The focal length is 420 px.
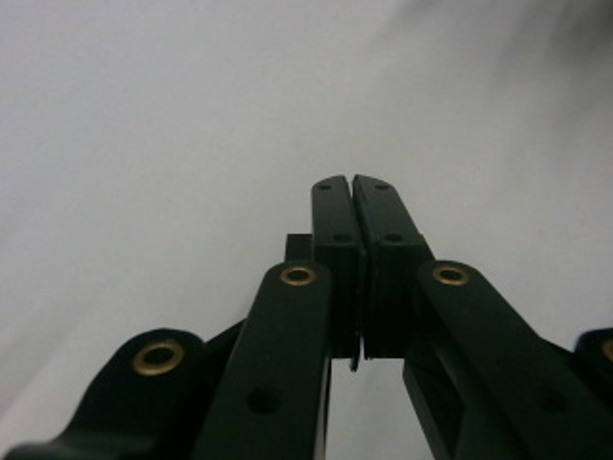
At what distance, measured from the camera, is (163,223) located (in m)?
0.177

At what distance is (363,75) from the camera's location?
0.214 metres

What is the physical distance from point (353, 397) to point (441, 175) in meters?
0.101

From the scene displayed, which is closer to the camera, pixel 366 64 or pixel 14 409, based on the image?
pixel 14 409

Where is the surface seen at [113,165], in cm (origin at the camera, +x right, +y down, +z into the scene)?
(-8.8, -2.9, 19.3)

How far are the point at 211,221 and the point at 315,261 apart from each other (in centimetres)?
10.3

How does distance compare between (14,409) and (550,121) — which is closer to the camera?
(14,409)

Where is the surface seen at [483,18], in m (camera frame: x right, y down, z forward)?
(0.100, -0.120, 0.231)

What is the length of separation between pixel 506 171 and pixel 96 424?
181 mm

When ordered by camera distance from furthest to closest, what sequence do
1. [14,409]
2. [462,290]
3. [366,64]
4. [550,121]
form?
1. [366,64]
2. [550,121]
3. [14,409]
4. [462,290]

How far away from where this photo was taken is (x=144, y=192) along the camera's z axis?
0.607 ft

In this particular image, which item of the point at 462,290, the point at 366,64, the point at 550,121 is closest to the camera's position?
the point at 462,290

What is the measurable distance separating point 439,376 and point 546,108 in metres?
0.179

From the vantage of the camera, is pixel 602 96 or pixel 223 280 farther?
pixel 602 96

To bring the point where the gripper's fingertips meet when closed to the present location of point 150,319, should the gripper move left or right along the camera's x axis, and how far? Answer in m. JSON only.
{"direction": "left", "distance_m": 0.072}

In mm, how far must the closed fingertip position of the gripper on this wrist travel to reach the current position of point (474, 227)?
81

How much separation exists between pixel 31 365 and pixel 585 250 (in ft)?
0.703

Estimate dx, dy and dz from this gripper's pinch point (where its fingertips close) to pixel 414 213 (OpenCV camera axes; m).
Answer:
(0.032, -0.009, 0.063)

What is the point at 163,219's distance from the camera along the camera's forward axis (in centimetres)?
17.8

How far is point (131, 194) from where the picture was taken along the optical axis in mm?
185

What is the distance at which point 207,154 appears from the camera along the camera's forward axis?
19.4cm

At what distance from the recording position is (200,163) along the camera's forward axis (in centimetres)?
19.1

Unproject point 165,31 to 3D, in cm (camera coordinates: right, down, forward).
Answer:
(-8.0, -11.2, 23.7)

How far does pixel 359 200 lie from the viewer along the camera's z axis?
0.108m

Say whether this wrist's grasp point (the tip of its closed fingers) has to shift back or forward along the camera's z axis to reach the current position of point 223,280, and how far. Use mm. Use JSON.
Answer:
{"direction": "forward", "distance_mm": 53}

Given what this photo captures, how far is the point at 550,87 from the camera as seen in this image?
204 mm

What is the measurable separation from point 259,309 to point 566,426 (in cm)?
4.5
